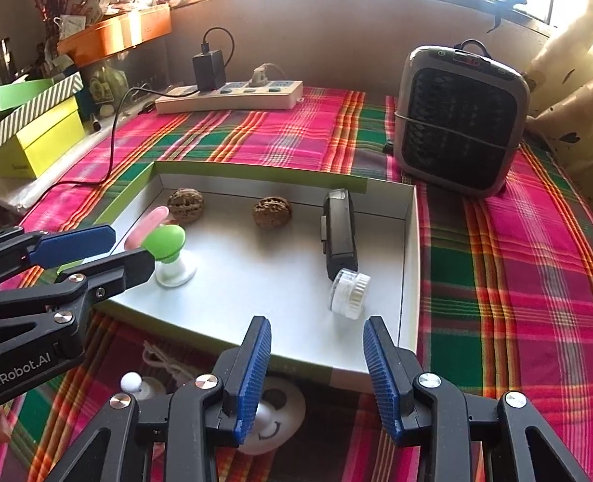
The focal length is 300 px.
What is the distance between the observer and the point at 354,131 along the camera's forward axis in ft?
1.154

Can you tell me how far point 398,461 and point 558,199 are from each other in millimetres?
348

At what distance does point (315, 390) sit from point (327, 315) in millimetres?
48

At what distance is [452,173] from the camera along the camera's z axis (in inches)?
9.44

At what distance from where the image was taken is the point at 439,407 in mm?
62

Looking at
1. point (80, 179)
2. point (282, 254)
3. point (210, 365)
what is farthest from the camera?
point (80, 179)

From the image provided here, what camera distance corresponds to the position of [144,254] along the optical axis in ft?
0.437

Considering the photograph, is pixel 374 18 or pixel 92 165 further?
pixel 374 18

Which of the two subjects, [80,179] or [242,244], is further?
[80,179]

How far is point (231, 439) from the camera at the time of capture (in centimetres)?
6.4

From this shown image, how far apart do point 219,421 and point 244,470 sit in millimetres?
87

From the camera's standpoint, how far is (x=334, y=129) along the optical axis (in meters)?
0.357

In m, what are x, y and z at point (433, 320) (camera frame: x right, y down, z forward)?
(0.087, 0.051, 0.171)

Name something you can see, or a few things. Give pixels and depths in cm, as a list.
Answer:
- jar (347,290): 16.3 cm
- grey heater (458,119): 20.8 cm
- white smiley disc (273,414): 12.0 cm
- power strip (230,95): 41.1 cm

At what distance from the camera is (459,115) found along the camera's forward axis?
0.676ft

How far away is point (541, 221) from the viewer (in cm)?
22.9

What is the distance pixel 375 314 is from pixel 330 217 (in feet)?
0.235

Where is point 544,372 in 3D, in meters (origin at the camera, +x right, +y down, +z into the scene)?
(0.164, 0.087, 0.131)
